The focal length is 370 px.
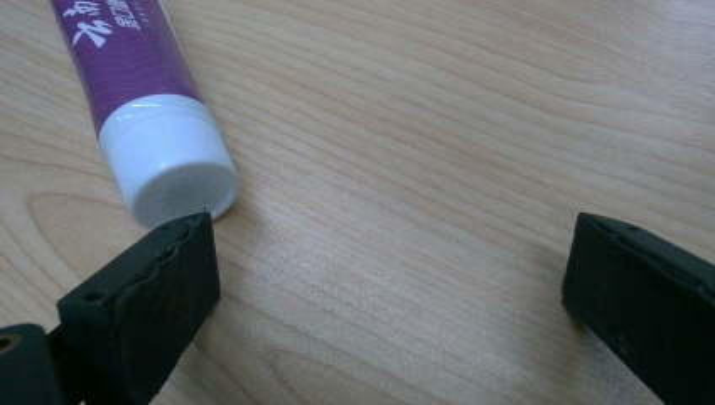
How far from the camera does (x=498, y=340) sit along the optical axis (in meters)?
0.092

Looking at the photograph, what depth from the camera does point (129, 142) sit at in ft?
0.277

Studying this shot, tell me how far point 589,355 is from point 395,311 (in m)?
0.049

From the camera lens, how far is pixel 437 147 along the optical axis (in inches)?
4.68

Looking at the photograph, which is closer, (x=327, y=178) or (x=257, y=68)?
(x=327, y=178)

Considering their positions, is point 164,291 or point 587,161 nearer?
point 164,291

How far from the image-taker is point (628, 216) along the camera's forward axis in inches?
4.25

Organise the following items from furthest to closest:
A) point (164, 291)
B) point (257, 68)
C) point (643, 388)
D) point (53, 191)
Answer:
point (257, 68), point (53, 191), point (643, 388), point (164, 291)

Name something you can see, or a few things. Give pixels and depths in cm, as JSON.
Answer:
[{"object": "cap", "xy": [172, 169], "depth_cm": 8.3}]

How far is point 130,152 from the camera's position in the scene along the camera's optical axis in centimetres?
8.3

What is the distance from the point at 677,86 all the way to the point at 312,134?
5.15 inches

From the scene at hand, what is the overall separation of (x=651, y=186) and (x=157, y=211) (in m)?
0.142

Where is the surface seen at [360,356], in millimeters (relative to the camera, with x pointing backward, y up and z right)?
(-90, -38, 1)

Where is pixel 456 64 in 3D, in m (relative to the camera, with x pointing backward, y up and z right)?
(-0.135, 0.051, 0.037)

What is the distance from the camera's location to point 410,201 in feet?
0.361

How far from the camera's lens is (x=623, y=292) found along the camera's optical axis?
0.068 metres

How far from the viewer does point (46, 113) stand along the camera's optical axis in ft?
0.411

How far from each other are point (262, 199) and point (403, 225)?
0.043 meters
